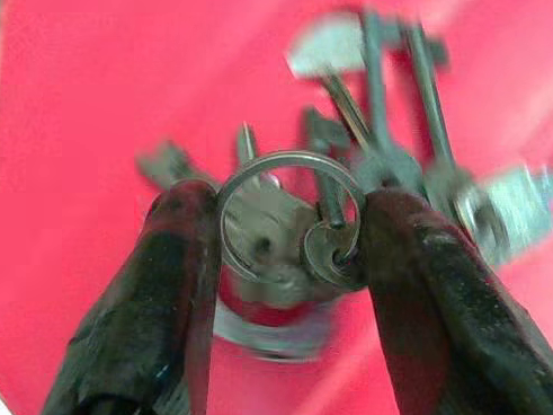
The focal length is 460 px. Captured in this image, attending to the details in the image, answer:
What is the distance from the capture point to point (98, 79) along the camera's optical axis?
0.154 meters

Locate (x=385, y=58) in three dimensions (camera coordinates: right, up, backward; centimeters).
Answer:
(3.3, 4.6, -13.9)

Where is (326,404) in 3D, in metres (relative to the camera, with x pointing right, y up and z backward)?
(0.012, -0.050, -0.115)

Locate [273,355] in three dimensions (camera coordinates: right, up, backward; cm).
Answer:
(-0.1, -3.7, -11.6)

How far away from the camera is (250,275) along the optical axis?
11.4 cm

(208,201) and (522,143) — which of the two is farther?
(522,143)

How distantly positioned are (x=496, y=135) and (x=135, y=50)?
0.386 ft

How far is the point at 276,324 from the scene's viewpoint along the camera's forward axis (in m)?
0.115

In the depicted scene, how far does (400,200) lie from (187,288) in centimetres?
4.5

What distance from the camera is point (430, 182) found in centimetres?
12.1

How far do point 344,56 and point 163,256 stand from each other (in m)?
0.098

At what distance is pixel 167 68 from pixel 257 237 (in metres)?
0.070

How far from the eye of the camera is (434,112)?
0.127 meters

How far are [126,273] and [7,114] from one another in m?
0.125

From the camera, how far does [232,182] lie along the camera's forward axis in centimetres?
10.5

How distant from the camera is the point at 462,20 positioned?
0.137 meters

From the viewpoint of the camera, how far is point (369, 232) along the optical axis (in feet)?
0.307

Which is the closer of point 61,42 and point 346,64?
point 346,64

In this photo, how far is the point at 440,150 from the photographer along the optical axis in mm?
124

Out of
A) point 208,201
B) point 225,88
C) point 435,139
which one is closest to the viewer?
point 208,201

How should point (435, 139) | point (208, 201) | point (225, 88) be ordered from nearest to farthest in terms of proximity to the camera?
point (208, 201)
point (435, 139)
point (225, 88)

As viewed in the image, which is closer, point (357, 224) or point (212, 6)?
point (357, 224)
